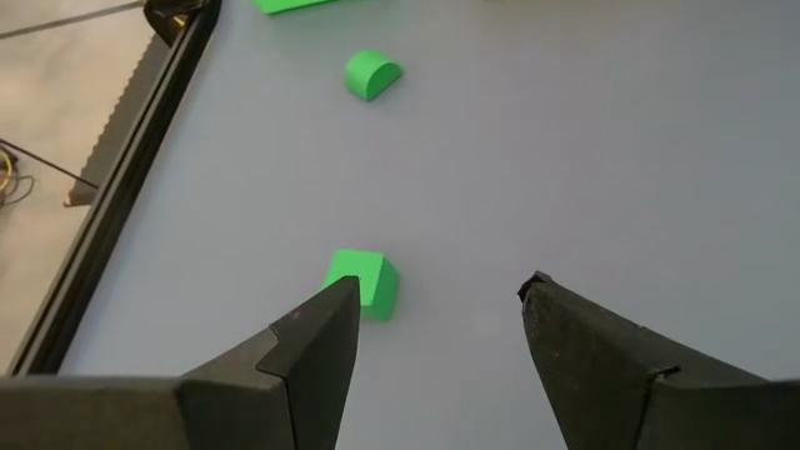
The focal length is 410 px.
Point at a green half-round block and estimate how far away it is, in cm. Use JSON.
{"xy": [373, 70], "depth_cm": 30.3}
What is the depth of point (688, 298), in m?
0.193
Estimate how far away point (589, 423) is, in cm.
7.4
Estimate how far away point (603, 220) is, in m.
0.222
